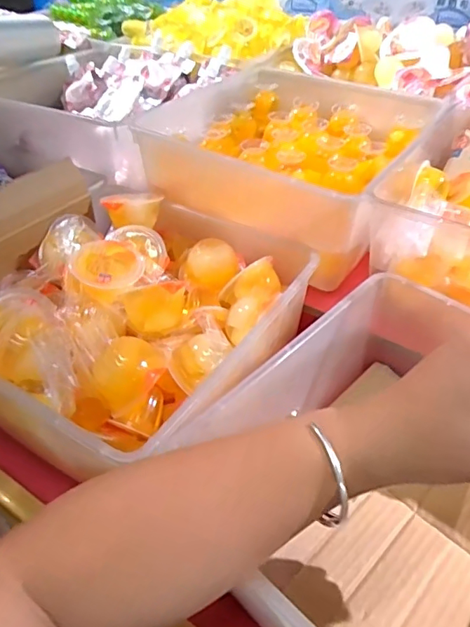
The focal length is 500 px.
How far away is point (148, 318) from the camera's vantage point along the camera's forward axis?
0.465m

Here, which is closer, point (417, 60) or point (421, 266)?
point (421, 266)

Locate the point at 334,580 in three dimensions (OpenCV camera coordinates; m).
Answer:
(0.075, 0.202, 0.376)

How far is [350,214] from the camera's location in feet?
1.532

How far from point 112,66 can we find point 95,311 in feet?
1.678

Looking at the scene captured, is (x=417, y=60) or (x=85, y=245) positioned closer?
(x=85, y=245)

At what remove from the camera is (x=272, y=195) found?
1.620ft

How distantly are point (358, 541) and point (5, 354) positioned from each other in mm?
326

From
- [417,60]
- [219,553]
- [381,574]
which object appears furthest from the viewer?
[417,60]

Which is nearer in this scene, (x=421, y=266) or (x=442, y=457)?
(x=442, y=457)

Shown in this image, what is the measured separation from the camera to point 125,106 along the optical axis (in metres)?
0.724

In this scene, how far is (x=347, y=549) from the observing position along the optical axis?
1.305ft

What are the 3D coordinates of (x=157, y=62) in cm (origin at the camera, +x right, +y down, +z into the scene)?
(-11.5, -37.1, 73.7)

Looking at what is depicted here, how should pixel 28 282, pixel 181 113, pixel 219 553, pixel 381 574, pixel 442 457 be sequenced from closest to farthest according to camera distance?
pixel 442 457, pixel 219 553, pixel 381 574, pixel 28 282, pixel 181 113

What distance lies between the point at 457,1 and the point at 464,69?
155 millimetres

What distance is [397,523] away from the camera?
421 mm

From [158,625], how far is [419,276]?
356 mm

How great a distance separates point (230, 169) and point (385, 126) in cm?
26.9

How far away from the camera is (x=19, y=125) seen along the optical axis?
63.2 centimetres

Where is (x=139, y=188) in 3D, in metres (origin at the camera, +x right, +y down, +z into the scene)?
(-0.120, -0.157, 0.624)

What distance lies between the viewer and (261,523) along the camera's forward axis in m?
0.246

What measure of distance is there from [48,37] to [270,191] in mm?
571

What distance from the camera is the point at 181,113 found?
620mm
